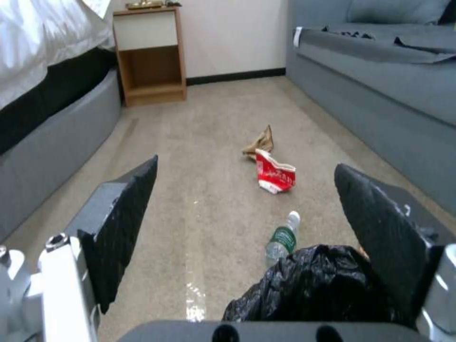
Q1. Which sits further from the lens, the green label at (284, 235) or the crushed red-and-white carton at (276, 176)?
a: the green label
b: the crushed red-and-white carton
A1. b

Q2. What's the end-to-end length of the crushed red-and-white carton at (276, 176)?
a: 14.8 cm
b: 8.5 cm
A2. a

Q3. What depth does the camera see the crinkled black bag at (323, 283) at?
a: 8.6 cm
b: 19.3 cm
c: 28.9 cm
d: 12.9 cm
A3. b

